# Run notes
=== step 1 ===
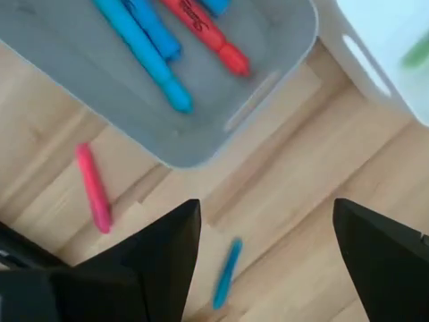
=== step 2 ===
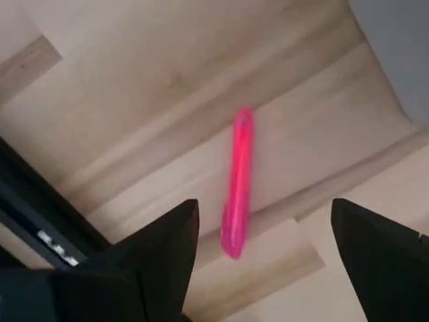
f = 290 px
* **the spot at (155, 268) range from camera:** 2.6 inches
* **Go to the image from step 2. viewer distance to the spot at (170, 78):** 5.7 inches
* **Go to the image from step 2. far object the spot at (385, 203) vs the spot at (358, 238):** the spot at (385, 203)
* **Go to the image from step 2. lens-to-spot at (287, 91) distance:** 5.6 inches
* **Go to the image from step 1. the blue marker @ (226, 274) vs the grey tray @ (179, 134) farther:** the blue marker
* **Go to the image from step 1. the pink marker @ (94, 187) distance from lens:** 11.1 inches
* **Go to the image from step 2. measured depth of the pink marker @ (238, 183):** 6.2 inches
